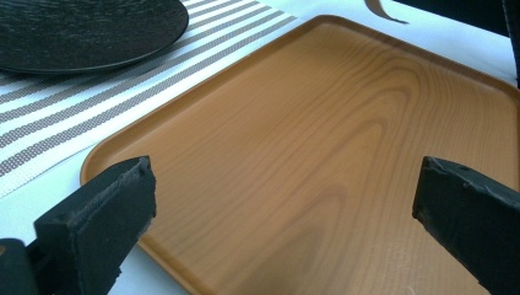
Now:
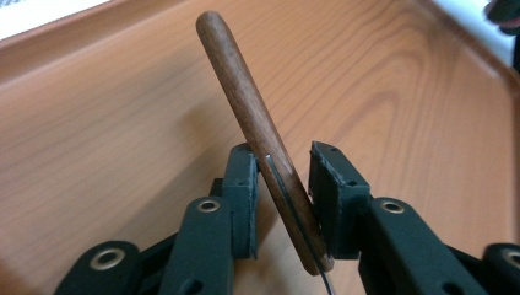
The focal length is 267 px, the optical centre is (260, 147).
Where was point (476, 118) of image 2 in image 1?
[471, 128]
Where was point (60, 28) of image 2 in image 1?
[155, 111]
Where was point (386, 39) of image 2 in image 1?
[374, 82]
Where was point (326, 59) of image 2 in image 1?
[321, 103]
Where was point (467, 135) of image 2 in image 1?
[461, 142]
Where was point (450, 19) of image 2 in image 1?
[436, 56]
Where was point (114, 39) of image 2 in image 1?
[181, 113]
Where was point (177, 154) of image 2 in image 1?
[219, 170]
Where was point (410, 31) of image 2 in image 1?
[397, 72]
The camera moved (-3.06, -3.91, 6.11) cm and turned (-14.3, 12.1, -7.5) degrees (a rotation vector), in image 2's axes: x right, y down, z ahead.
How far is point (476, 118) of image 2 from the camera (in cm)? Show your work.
Match in image 1: (471, 128)
Lens distortion: small
Without the rotation = (471, 128) rotated by (14.3, -12.1, 7.5) degrees = (401, 88)
Parallax in x = 401 − 476 = -75 px
Pixels from centre = 401 − 260 = 141 px
Depth = (focal length × move right − pixels from centre × move ahead) / parallax = (267 × (-3.06) − 141 × 6.11) / (-75) = (-817.02 − 861.51) / (-75) = -1678.53 / (-75) = 22.4 cm
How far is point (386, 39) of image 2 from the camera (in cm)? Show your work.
Match in image 1: (374, 82)
Lens distortion: small
Without the rotation = (374, 82) rotated by (14.3, -12.1, 7.5) degrees = (331, 26)
Parallax in x = 331 − 386 = -55 px
Pixels from centre = 331 − 260 = 71 px
Depth = (focal length × move right − pixels from centre × move ahead) / parallax = (267 × (-3.06) − 71 × 6.11) / (-55) = (-817.02 − 433.81) / (-55) = -1250.83 / (-55) = 22.7 cm
